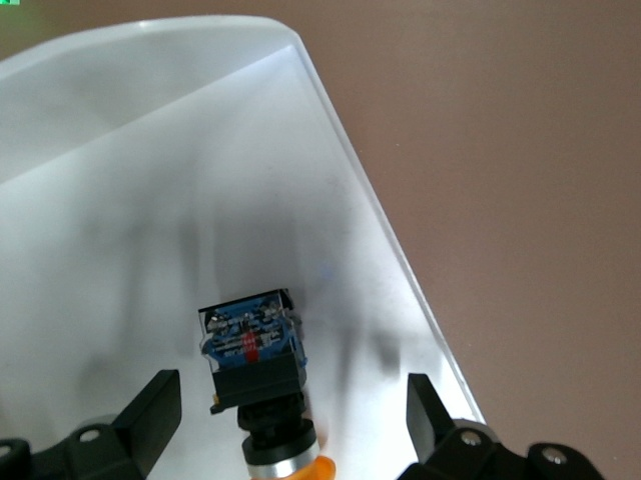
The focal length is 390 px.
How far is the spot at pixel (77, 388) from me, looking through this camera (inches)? Around 7 inches.
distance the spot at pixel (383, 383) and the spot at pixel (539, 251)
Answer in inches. It comes to 11 inches.
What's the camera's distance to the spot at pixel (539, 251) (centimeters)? Its depth is about 37 centimeters.
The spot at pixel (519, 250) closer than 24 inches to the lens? Yes
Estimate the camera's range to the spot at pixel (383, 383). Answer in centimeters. Looks like 17 centimeters.
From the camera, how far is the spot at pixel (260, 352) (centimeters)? 15 centimeters.
